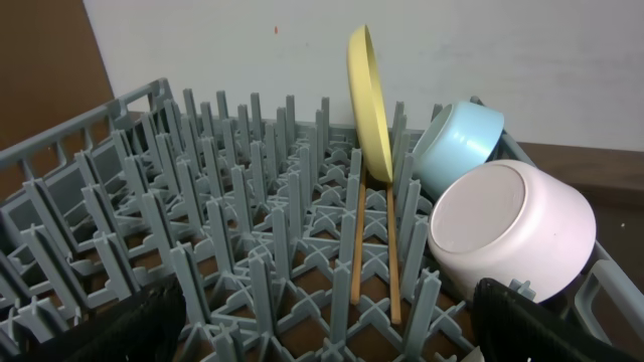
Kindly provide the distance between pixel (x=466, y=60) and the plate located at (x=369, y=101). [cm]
31.6
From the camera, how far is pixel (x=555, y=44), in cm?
49.7
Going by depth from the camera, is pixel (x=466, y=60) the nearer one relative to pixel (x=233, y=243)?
Nope
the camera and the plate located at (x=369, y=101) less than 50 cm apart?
Yep
